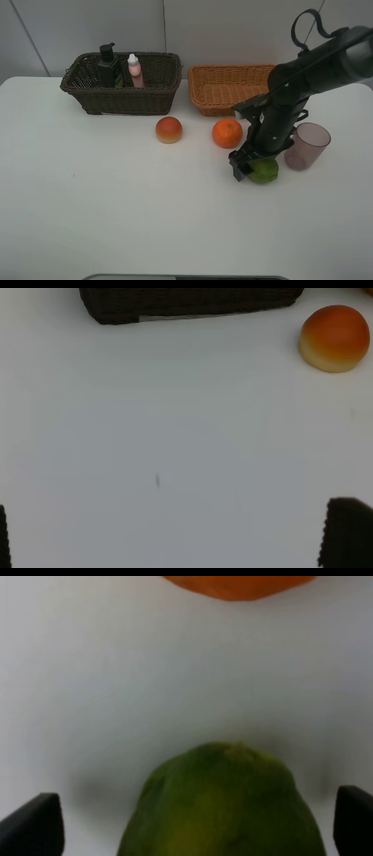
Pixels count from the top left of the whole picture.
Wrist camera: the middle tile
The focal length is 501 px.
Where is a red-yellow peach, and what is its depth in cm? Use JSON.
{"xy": [333, 340], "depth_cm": 48.9}
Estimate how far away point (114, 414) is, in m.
0.47
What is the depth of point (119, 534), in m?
0.40
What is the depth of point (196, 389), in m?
0.49
